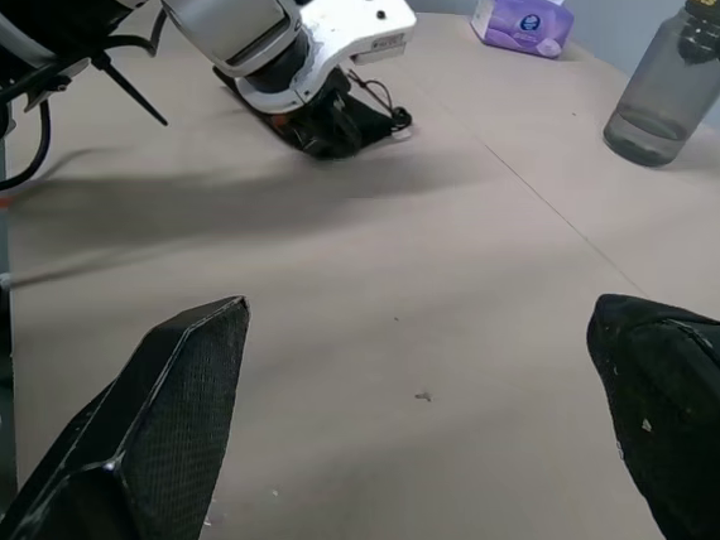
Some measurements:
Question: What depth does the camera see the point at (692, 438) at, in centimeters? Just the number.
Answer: 6.6

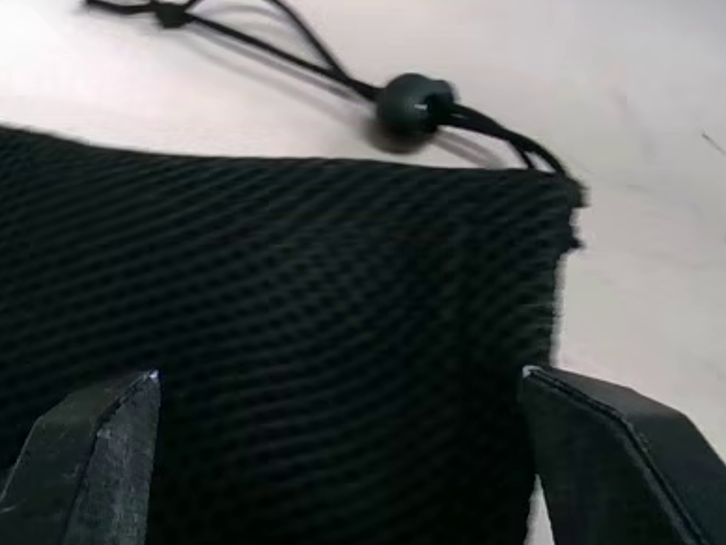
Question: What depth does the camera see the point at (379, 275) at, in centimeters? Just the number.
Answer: 12.7

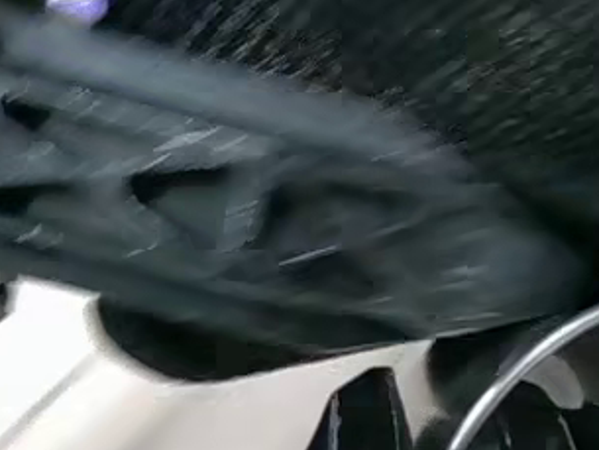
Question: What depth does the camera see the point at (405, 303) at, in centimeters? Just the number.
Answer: 7.6

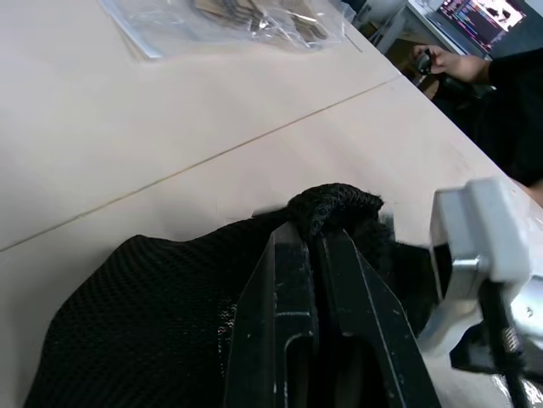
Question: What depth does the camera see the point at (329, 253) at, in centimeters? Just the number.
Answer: 7.3

